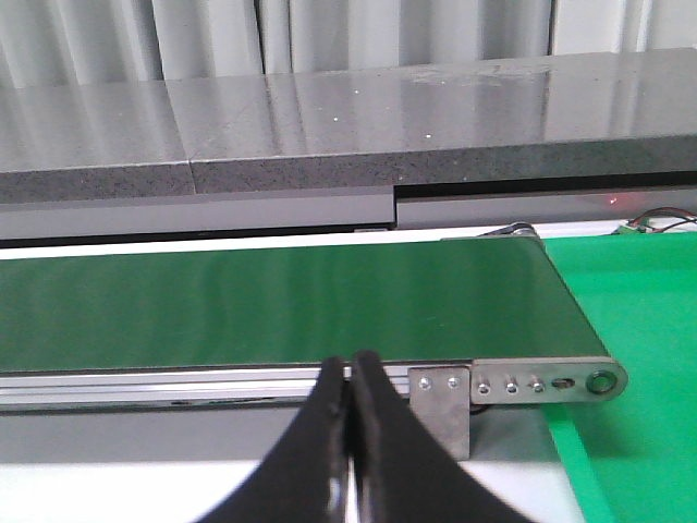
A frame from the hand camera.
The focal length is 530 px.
From the viewpoint of someone facing the lens, which side is the green conveyor belt at column 633, row 283 on when compared to the metal bracket at column 439, row 389, right or left? left
Camera's view: is rightward or leftward the way to push the green conveyor belt at column 633, row 283 so it ends up touching the metal bracket at column 439, row 389? leftward
In a camera coordinate system whose z axis points into the scene, would the metal bracket at column 439, row 389 sit at a higher z than the green conveyor belt at column 633, row 283? no
